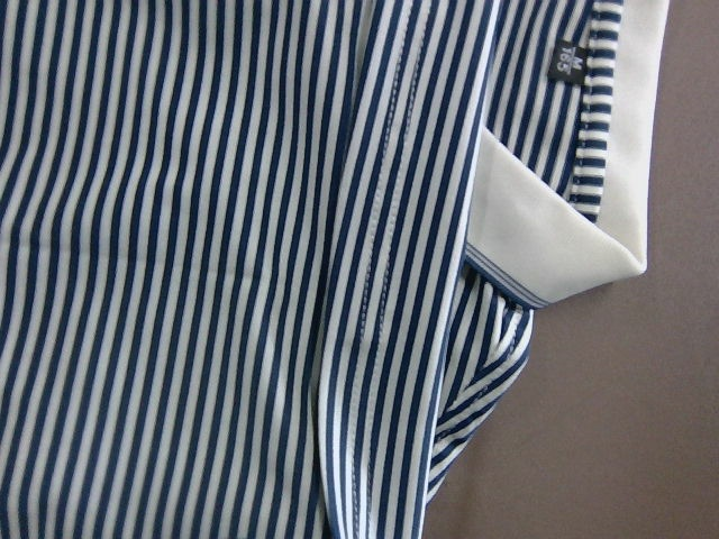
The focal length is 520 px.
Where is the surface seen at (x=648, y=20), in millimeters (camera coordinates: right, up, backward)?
(105, 90, -188)

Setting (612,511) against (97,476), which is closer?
(97,476)

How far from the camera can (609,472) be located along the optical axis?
197 mm

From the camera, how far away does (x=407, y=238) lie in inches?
6.92

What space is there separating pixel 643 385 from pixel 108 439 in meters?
0.194

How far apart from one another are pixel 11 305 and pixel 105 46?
9.2 centimetres

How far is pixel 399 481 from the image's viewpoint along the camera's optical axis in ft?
0.584

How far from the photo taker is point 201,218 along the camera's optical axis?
176mm

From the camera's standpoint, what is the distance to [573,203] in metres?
0.188

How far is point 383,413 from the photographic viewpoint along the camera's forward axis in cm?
17.8

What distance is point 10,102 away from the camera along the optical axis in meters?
0.173

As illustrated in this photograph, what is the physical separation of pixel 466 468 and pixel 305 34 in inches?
6.50

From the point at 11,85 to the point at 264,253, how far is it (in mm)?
100

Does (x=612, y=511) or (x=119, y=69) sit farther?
(x=612, y=511)

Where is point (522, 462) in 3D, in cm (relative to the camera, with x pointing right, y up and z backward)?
(6.0, -7.3, -19.4)

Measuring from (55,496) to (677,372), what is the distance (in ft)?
0.747

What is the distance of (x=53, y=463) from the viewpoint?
0.172 metres

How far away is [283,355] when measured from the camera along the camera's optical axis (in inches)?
7.07

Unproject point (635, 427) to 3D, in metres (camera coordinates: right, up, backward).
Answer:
(0.105, -0.061, -0.198)

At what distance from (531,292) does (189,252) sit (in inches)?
4.69
